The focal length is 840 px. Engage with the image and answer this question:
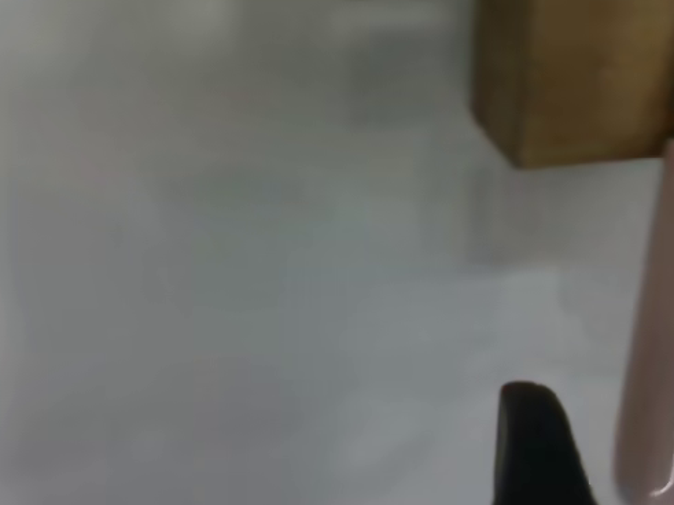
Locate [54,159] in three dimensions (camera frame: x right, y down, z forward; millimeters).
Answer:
(-60, -20, 182)

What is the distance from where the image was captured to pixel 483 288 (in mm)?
201

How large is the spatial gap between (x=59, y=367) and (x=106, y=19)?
0.261 feet

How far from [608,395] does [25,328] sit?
0.143 meters

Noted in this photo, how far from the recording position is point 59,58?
0.175m

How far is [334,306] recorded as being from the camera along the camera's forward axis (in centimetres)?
19.9

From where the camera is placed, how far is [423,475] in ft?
0.715

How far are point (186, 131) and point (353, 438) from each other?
0.087 meters

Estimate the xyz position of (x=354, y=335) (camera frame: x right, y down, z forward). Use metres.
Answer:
(0.004, 0.020, 0.202)

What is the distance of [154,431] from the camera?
20.6 centimetres

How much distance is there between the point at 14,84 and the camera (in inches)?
6.94

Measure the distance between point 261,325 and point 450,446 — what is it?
6.0 cm

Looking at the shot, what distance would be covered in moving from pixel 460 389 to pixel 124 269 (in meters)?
0.086

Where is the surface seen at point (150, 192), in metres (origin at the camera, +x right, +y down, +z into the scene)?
(-0.041, -0.013, 0.186)

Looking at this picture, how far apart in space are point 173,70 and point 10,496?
0.111 metres

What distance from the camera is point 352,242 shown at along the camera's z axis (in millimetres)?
194

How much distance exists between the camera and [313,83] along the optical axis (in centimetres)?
18.1

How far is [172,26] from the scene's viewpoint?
175 mm
